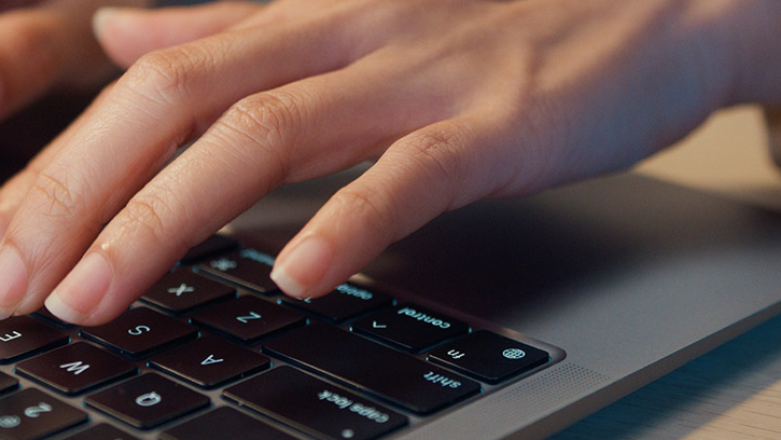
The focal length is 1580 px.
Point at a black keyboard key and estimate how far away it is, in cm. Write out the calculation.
Location: (372, 368)
Edge pixels: (273, 338), (476, 393)
Span in pixels = sqrt((476 - 273)**2 + (393 - 338)**2) = 210 px
Real span ~ 3.6 cm
Depth = focal length * real span / span in pixels = 1580 * 3.6 / 210 = 27.1 cm
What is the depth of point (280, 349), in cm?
27.6
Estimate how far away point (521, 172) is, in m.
0.320
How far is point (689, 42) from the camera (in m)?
0.347
